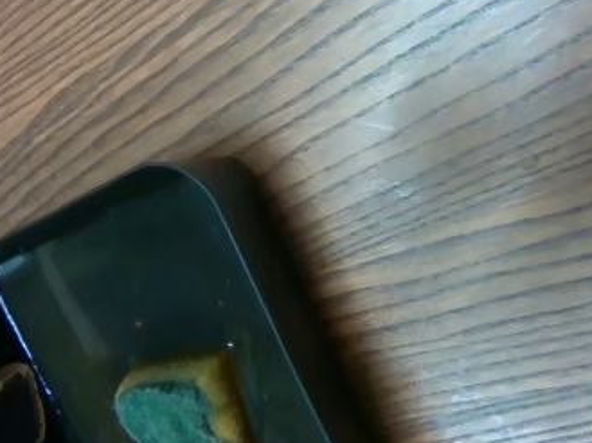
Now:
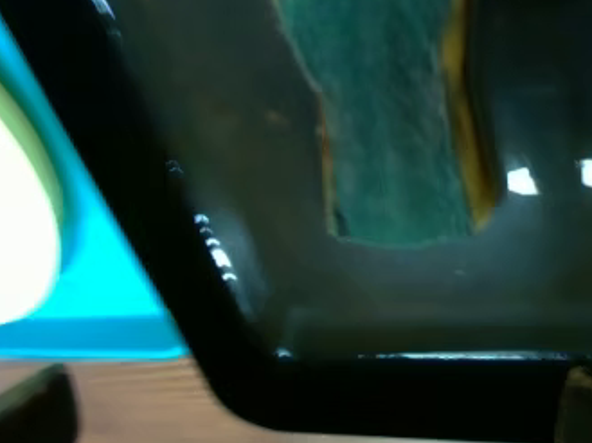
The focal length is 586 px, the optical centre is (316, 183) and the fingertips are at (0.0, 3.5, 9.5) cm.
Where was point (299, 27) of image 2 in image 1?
[130, 421]
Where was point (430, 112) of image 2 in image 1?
out of view
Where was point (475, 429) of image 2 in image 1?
out of view
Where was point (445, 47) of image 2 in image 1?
[217, 427]
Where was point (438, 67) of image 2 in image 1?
[216, 440]
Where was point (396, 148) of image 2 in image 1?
out of view
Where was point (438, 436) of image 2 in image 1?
out of view
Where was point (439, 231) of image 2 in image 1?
out of view
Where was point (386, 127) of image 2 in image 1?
out of view
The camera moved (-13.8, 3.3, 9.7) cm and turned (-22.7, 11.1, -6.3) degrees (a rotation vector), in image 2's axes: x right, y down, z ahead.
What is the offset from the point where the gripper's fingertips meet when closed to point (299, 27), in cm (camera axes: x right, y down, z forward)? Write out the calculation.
Same point in image 1: (130, 421)
Lens distortion: small
With the camera's turn undone = (130, 421) rotated by (22.7, -11.1, 6.3) degrees = (0, 158)
Disparity in x = 0 − 299 = -299 px
Pixels from centre = 0 − 316 = -316 px
Depth = (focal length × move right − pixels from centre × move ahead) ÷ disparity = (586 × (-13.8) − (-316) × 9.7) ÷ (-299) = (-8086.8 − (-3065.2)) ÷ (-299) = -5021.6 ÷ (-299) = 16.8 cm
Right of the camera = (x − centre x) × depth ÷ focal length = (299 − 316) × 16.8 ÷ 586 = -0.5 cm
Down from the camera = (y − centre y) × depth ÷ focal length = (27 − 183) × 16.8 ÷ 586 = -4.5 cm
From the fingertips = (right, down, depth) − fingertips = (-0.5, -4.5, 16.8) − (0.0, 3.5, 9.5) = (-0.5, -8.0, 7.3) cm
Between the fingers? no
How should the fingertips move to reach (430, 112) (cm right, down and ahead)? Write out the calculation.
Same point in image 1: out of view, so can't triangulate
Depth ≈ 17.6 cm
Right of the camera = (x − centre x) × depth ÷ focal length = (430 − 316) × 17.6 ÷ 586 = 3.4 cm
Down from the camera = (y − centre y) × depth ÷ focal length = (112 − 183) × 17.6 ÷ 586 = -2.1 cm
From the fingertips = (right, down, depth) − fingertips = (3.4, -2.1, 17.6) − (0.0, 3.5, 9.5) = (3.4, -5.6, 8.1) cm
Between the fingers? no
